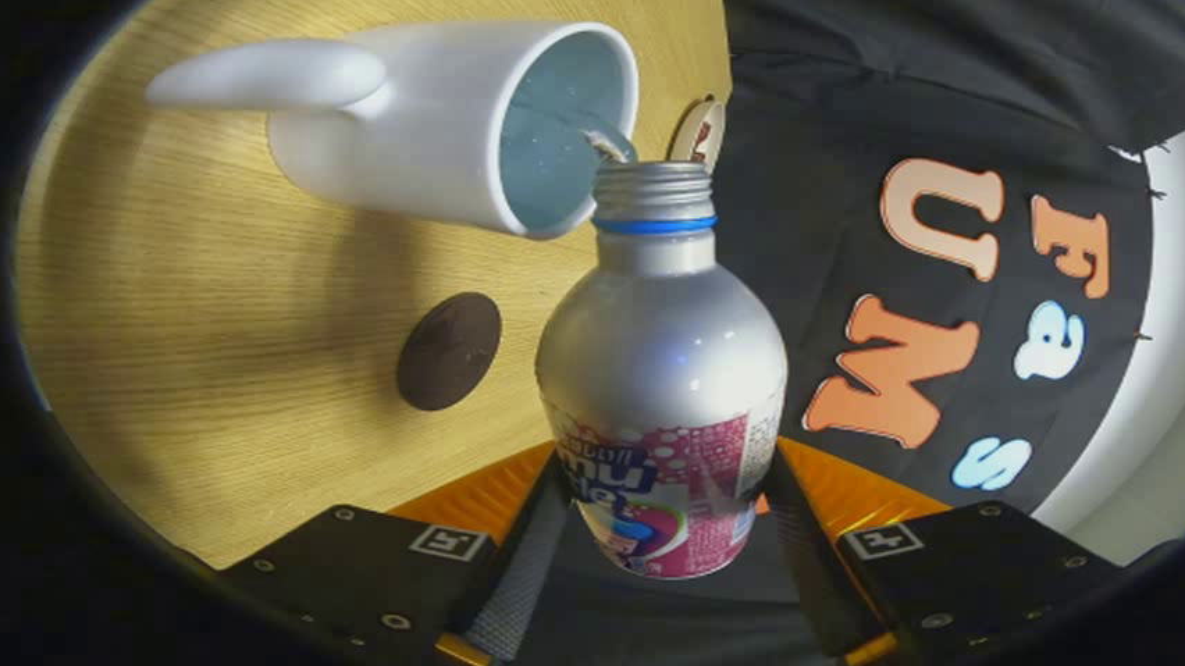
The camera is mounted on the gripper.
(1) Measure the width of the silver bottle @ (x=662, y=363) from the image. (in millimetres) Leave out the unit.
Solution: 63
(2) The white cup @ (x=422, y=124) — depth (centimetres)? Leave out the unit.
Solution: 8.5
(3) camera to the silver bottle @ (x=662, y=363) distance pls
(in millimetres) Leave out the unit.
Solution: 95
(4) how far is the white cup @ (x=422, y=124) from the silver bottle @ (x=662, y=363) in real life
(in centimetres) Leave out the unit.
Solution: 8.2
